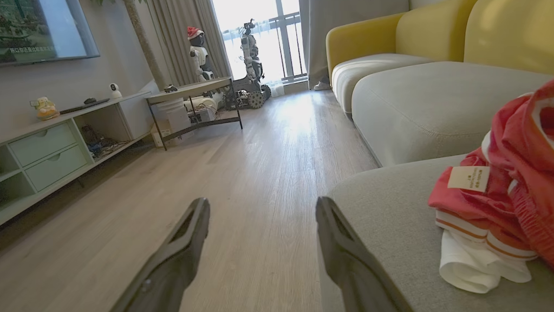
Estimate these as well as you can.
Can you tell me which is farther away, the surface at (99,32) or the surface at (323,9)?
the surface at (323,9)
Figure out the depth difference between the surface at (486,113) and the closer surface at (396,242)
roughly 32.1 centimetres
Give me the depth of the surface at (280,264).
roughly 79.9 centimetres
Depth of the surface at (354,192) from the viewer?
roughly 46.6 centimetres
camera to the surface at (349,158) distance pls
roughly 138.0 centimetres
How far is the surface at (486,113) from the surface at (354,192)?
roughly 42.8 centimetres
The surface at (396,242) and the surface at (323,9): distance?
roughly 335.7 centimetres
